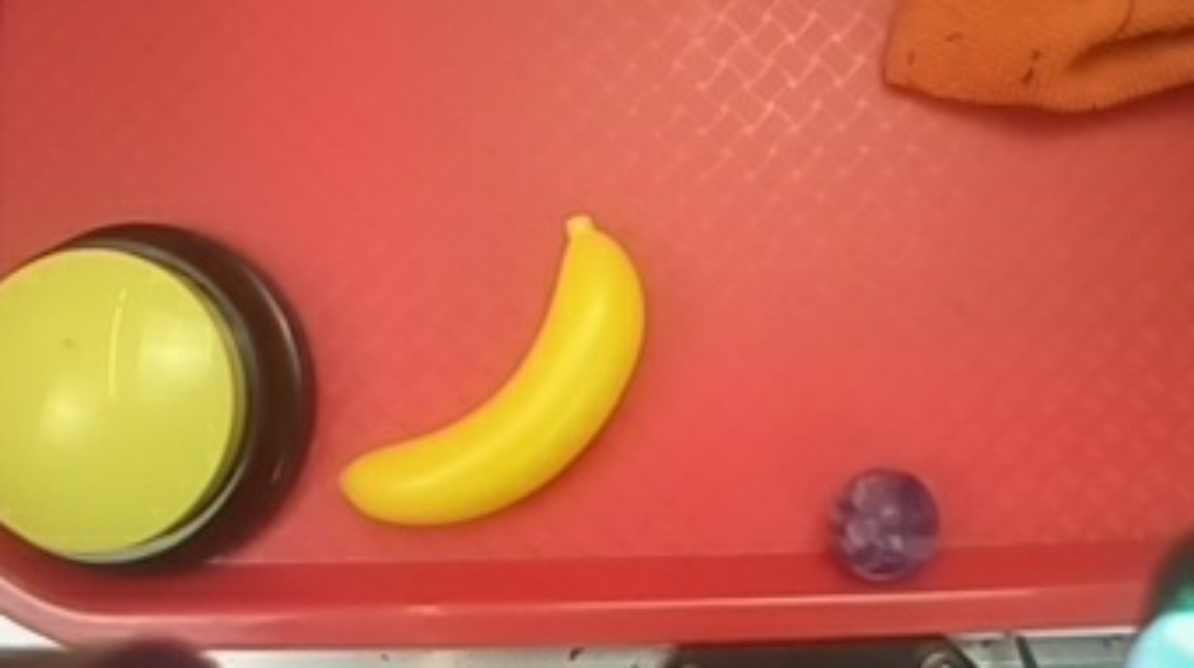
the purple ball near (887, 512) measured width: 2.4 cm
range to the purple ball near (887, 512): 26.9 cm
